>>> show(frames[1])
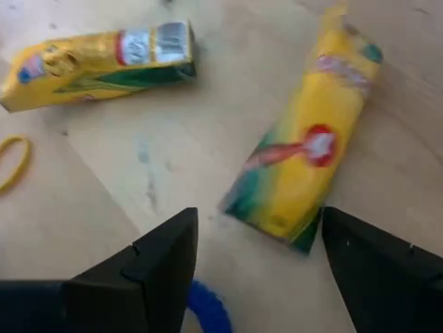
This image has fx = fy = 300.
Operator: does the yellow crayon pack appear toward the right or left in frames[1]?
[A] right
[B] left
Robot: B
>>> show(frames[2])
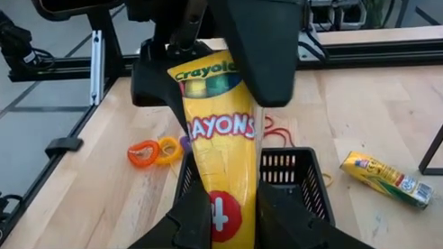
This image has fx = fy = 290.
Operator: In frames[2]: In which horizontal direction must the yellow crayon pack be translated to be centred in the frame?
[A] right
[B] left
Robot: B
